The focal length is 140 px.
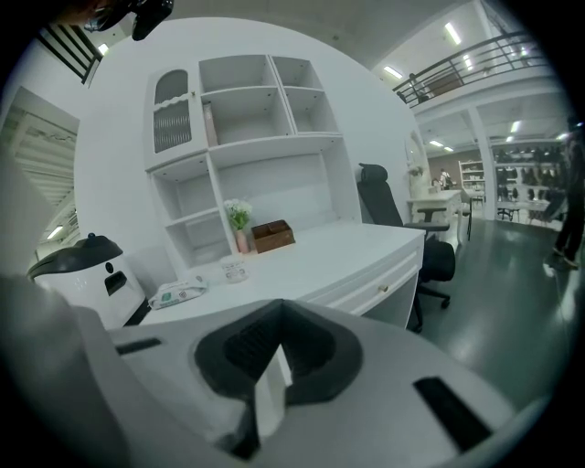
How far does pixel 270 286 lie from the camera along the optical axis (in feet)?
1.118

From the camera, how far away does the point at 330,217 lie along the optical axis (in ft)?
3.139

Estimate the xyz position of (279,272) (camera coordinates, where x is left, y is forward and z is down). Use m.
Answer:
(0.034, 0.407, 0.118)

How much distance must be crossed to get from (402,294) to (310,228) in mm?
647

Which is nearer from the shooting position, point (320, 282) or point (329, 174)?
point (320, 282)

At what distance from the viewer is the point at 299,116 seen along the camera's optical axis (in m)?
0.782

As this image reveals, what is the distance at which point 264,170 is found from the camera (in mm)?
779

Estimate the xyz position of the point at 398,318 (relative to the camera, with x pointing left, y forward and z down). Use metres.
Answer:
(-0.600, 0.577, 0.469)

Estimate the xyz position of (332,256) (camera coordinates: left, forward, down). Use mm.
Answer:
(-134, 431, 73)

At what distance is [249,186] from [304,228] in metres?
0.438

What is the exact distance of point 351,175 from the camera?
71.1cm

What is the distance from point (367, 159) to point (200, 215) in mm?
1285

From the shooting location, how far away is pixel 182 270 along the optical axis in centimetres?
52.6

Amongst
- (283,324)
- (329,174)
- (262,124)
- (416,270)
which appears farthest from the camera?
(329,174)

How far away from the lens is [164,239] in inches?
18.39

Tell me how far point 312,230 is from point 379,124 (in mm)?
1350

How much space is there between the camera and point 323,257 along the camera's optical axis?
0.443 meters

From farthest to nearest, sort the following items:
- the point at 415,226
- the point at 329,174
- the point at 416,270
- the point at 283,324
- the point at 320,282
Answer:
the point at 329,174 → the point at 415,226 → the point at 416,270 → the point at 320,282 → the point at 283,324

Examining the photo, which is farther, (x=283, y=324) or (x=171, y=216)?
(x=171, y=216)

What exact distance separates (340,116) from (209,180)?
109.5 cm

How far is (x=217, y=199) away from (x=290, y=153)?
0.524 m

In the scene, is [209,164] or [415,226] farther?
[415,226]

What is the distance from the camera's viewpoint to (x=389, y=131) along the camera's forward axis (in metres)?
1.097
